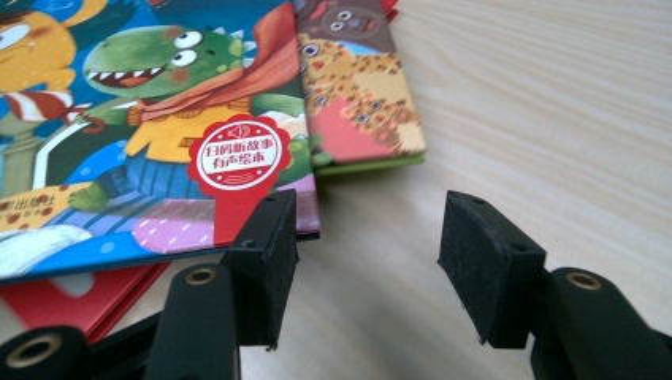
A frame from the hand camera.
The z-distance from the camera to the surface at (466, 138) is 16.6 cm.
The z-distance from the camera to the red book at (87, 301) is 13.1 cm.
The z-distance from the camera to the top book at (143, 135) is 11.9 cm.
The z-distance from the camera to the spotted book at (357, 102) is 14.5 cm.
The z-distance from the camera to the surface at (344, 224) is 14.8 cm.
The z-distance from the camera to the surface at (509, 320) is 7.0 cm.
